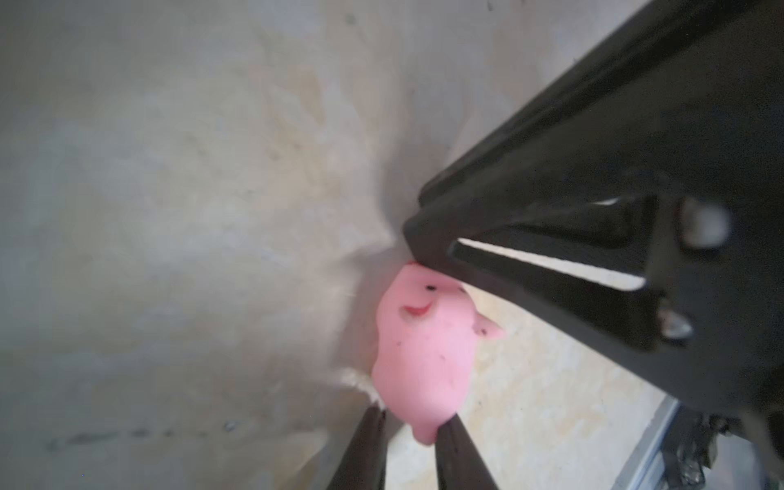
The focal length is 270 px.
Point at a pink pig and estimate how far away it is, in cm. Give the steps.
Location: (431, 324)
Opposite edges: (376, 324), (469, 379)
Span in pixels = sqrt((469 - 376)^2 + (379 - 324)^2) = 108 px
Actual span: about 3.3 cm
Depth = focal length * actual span / span in pixels = 270 * 3.3 / 108 = 8.2 cm
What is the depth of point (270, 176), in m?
0.072
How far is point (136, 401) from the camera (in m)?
0.063
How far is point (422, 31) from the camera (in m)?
0.089
